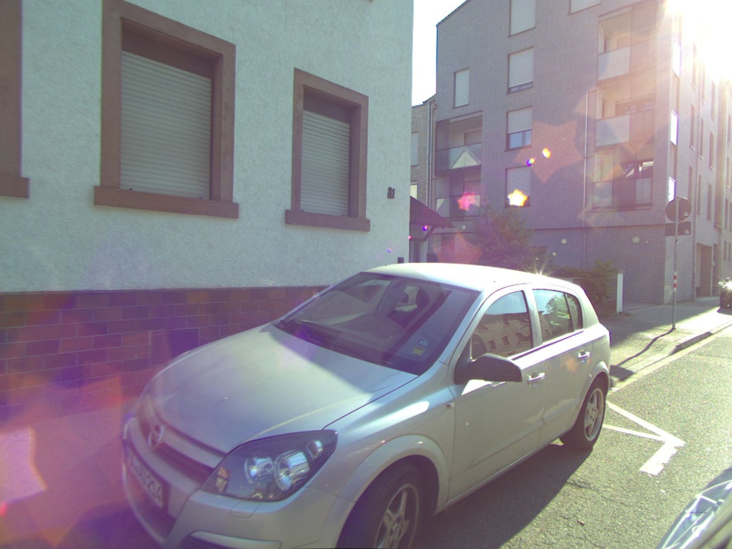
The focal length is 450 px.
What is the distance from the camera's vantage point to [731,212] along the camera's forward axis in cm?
3368

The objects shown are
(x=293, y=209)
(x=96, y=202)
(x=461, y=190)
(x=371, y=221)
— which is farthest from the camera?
(x=461, y=190)

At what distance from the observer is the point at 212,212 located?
478cm

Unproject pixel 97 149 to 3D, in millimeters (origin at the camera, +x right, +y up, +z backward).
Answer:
(-2430, 1090, -3990)

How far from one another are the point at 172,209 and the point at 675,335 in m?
10.3

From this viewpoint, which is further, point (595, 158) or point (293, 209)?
point (595, 158)

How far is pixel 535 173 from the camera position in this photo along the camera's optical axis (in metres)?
22.9

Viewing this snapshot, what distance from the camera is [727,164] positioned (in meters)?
31.1

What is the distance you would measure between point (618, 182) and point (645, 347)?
13.7 metres

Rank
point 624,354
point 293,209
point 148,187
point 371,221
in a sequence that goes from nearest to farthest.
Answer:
1. point 148,187
2. point 293,209
3. point 371,221
4. point 624,354

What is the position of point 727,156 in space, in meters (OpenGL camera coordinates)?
(23.90, 7.51, -31.11)

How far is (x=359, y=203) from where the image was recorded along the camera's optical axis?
6389mm

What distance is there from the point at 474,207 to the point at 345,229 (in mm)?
20383

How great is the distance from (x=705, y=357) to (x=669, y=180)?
13.6 metres

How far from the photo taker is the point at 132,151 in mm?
4348

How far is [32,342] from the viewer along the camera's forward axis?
3615mm

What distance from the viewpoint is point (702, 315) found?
15.1m

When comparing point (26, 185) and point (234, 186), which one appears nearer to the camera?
point (26, 185)

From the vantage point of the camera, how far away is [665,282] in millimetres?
19484

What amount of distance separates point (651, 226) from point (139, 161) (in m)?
21.1

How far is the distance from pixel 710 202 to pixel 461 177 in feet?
45.5

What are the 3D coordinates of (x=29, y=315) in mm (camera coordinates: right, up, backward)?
(-2750, -323, -3590)

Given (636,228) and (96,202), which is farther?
(636,228)
